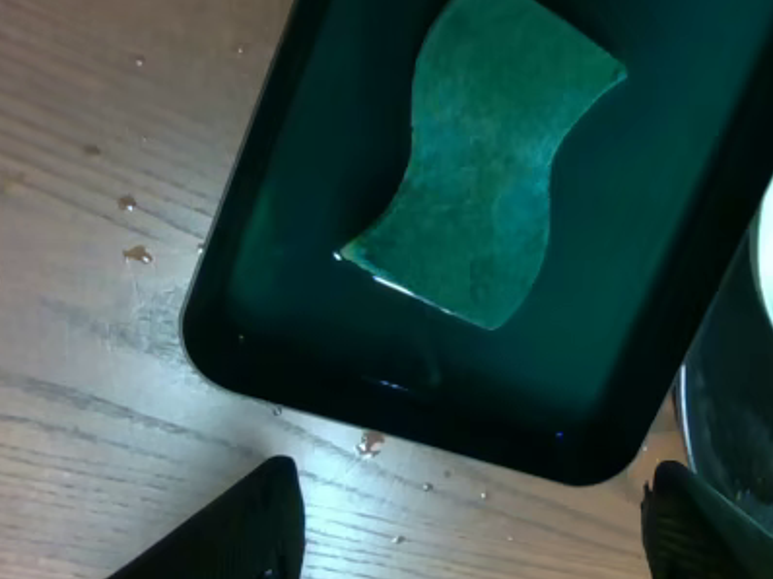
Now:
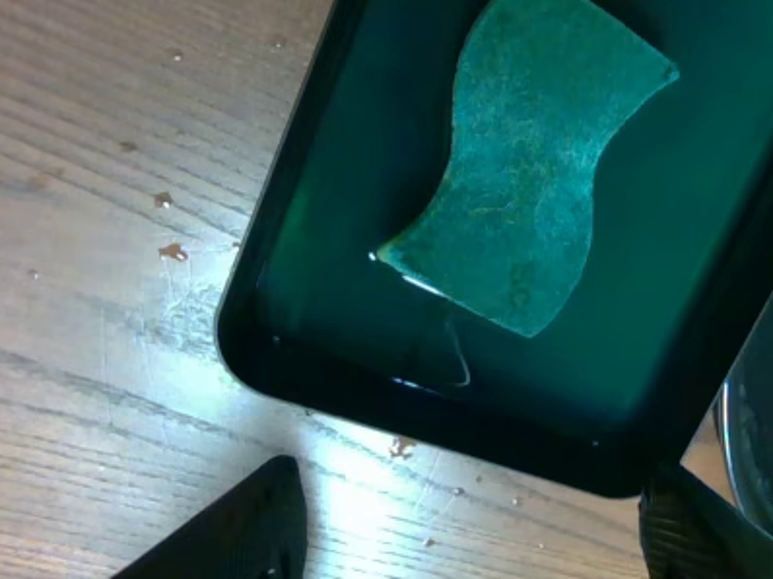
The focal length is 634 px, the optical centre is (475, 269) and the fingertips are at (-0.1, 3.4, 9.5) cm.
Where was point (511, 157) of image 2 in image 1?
[469, 156]
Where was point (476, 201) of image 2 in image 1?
[436, 198]
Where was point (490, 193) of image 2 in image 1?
[449, 190]
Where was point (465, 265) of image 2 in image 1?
[426, 261]
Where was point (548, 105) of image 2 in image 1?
[503, 105]
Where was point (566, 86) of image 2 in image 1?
[520, 87]
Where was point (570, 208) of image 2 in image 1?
[527, 204]
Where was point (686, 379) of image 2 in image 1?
[644, 369]
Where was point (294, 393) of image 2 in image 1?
[265, 391]
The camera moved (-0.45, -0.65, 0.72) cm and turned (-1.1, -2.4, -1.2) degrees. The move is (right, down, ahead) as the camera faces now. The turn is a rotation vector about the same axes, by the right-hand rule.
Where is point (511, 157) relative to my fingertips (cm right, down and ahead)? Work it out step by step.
Match in image 1: (469, 156)
Lens distortion: small
Corrected for the turn = (469, 156) rotated by (1.1, 2.4, 1.2) degrees = (498, 144)
Parallax in x = 498 - 511 = -13 px
Pixels from centre = 498 - 475 = 23 px
Depth = (focal length · move right - pixels from centre · move ahead) / parallax = (634 · (-0.45) - 23 · 0.72) / (-13) = (-285.3 - 16.56) / (-13) = -301.86 / (-13) = 23.2 cm
Right of the camera = (x - centre x) · depth / focal length = (511 - 475) · 23.2 / 634 = 1.3 cm
Down from the camera = (y - centre y) · depth / focal length = (157 - 269) · 23.2 / 634 = -4.1 cm
Offset = (right, down, depth) - fingertips = (1.3, -4.1, 23.2) - (-0.1, 3.4, 9.5) = (1.4, -7.5, 13.7) cm
Between the fingers? no
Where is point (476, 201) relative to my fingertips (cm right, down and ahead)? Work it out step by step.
Match in image 1: (436, 198)
Lens distortion: small
Corrected for the turn = (436, 198) rotated by (1.1, 2.4, 1.2) degrees = (464, 185)
Parallax in y = 185 - 201 = -16 px
Pixels from centre = 185 - 269 = -84 px
Depth = (focal length · move down - pixels from centre · move ahead) / parallax = (634 · (-0.65) - (-84) · 0.72) / (-16) = (-412.1 - (-60.48)) / (-16) = -351.62 / (-16) = 22.0 cm
Right of the camera = (x - centre x) · depth / focal length = (476 - 475) · 22.0 / 634 = 0.0 cm
Down from the camera = (y - centre y) · depth / focal length = (201 - 269) · 22.0 / 634 = -2.4 cm
Offset = (right, down, depth) - fingertips = (0.0, -2.4, 22.0) - (-0.1, 3.4, 9.5) = (0.1, -5.8, 12.5) cm
Between the fingers? no
